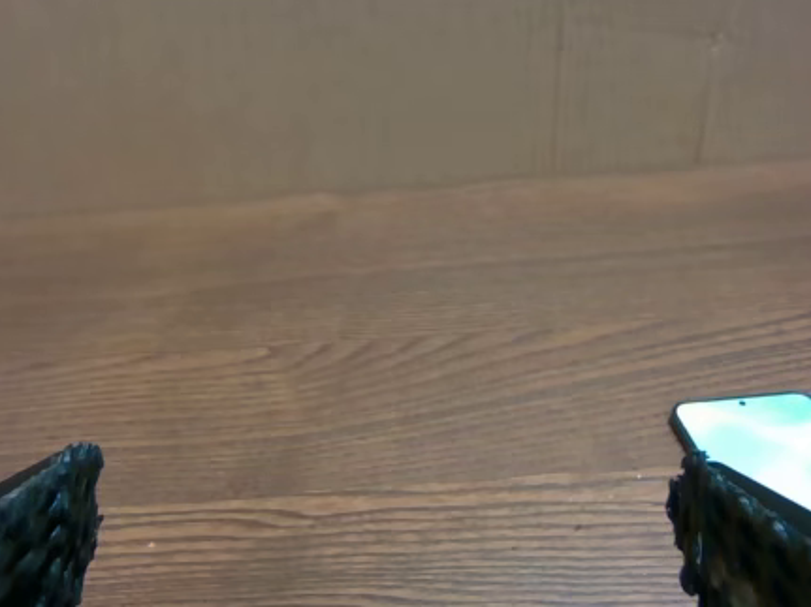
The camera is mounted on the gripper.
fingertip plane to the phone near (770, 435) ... 0.161 metres
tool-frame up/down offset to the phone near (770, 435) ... down by 0.131 metres
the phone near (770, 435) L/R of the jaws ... right
